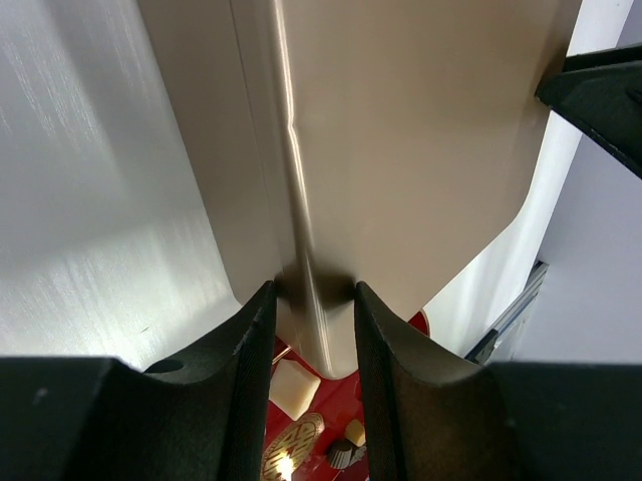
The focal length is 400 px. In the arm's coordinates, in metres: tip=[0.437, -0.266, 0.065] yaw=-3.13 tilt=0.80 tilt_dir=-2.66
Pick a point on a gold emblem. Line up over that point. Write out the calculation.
Gold emblem: pixel (295, 441)
Going straight down, the gripper lands at: (313, 290)
Offset right in the image ≈ 0.033 m (measured in the arm's xy plane; from this camera angle, the point appears left of the landing spot)
Offset up in the image ≈ -0.200 m
Image right, in the arm's axes = (cos(yaw), sin(yaw)) = (cos(-3.13), sin(-3.13)) = (-1.000, -0.012)
Image up, in the arm's axes = (-sin(yaw), cos(yaw)) = (0.012, -1.000)
Move = offset right × image right + offset up × image up = 0.033 × (-1.000, -0.012) + (-0.200) × (0.012, -1.000) = (-0.035, 0.200) m
Target = tip + move = (0.437, -0.266) + (-0.035, 0.200) = (0.402, -0.066) m
Distance to move = √((-0.035)² + 0.200²) = 0.203 m
Lined up already (within 0.02 m)? 0.203 ≥ 0.02, so no
